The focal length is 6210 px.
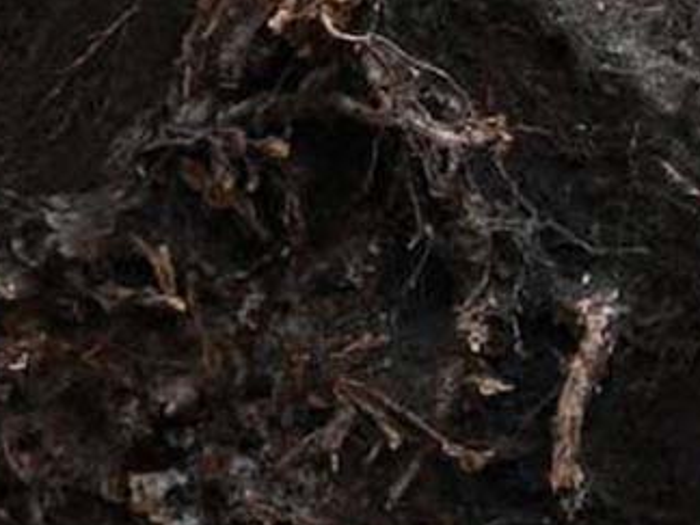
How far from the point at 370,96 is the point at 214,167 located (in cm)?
43

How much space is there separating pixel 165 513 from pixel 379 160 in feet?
3.45

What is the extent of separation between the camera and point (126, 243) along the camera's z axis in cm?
1605

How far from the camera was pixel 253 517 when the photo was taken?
50.7ft

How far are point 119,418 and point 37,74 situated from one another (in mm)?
1299

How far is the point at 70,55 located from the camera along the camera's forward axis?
16.8 m

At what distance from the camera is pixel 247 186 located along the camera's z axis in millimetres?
15833

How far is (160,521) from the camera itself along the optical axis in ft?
51.5

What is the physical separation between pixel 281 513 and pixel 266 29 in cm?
126

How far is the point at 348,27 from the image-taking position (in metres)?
15.8

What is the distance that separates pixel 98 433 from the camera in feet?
52.9

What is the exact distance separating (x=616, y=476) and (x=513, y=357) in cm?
40

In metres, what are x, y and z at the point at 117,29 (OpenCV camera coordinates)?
(-0.63, -0.63, 16.80)

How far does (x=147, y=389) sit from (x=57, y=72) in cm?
123

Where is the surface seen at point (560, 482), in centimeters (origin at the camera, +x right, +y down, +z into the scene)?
(52, 54, 1536)

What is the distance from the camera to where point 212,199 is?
15834 millimetres

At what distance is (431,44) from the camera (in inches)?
636

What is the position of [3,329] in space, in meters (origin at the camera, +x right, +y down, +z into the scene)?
(-0.92, 0.18, 16.44)
